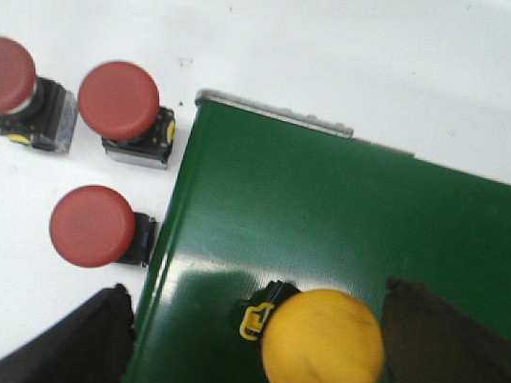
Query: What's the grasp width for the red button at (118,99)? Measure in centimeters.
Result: 3.8 centimeters
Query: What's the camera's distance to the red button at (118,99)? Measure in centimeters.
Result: 22.6 centimeters
